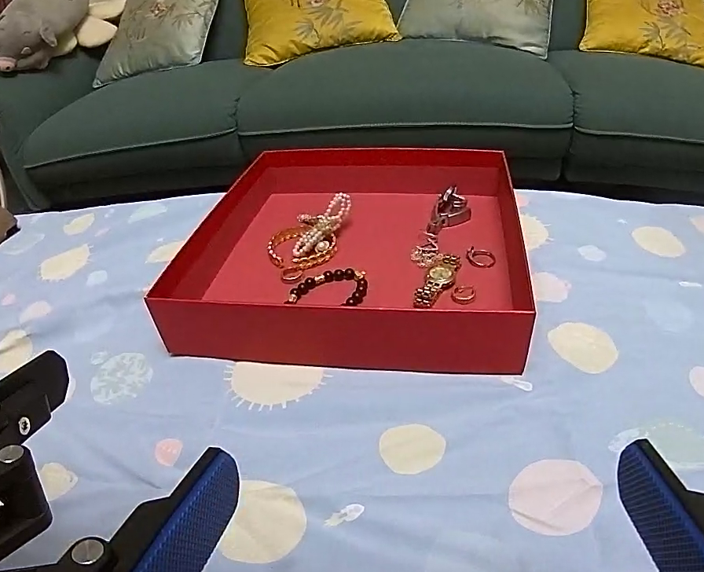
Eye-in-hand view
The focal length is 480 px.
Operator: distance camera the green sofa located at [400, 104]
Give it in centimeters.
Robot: 91.1 centimeters
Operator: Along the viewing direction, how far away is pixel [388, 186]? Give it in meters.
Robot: 0.471 meters
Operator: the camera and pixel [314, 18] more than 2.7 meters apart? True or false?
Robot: false
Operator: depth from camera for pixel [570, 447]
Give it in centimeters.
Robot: 22.8 centimeters
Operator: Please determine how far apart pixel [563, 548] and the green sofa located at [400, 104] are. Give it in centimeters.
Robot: 87.2 centimeters
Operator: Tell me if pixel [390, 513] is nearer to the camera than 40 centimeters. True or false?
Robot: true
